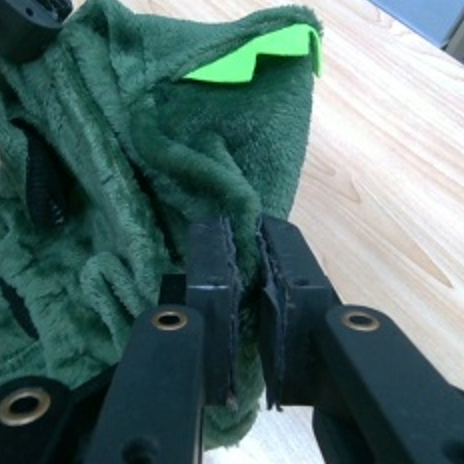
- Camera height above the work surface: 21.6 cm
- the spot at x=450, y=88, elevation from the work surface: 0.0 cm
